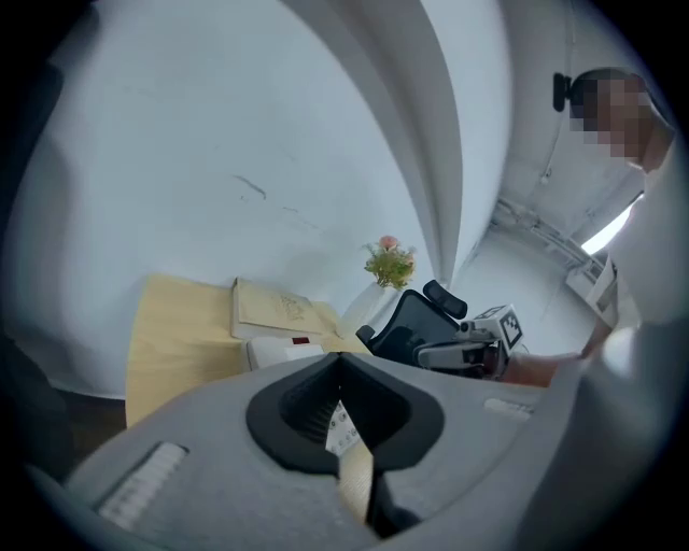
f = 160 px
camera-to-point (395, 135) distance = 0.419 m.
point (459, 256) observed depth = 1.358 m.
point (294, 188) depth estimate = 0.351 m.
depth of point (484, 244) = 2.465 m.
measured distance point (294, 188) to point (459, 256) = 1.578 m.
lens-to-point (195, 321) distance = 0.235 m.
